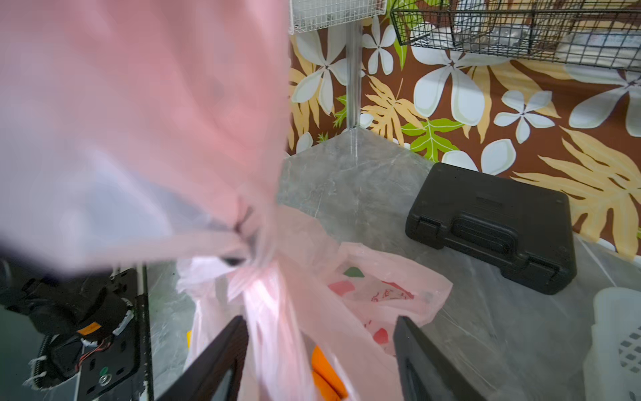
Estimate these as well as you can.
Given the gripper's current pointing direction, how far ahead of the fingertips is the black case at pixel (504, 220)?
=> ~26 centimeters
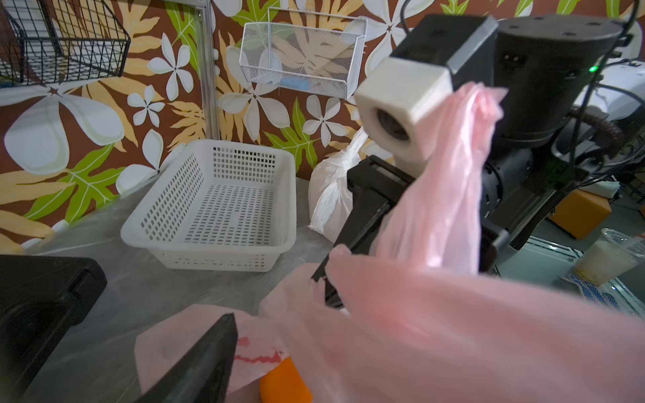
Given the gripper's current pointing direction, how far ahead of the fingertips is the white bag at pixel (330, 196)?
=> ~36 centimeters
